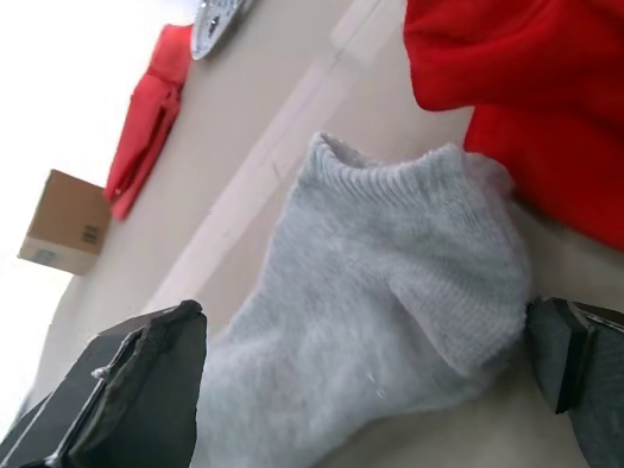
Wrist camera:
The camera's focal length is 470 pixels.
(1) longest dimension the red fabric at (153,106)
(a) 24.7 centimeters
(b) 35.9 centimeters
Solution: a
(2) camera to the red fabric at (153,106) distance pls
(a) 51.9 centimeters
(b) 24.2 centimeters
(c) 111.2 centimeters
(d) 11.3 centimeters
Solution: a
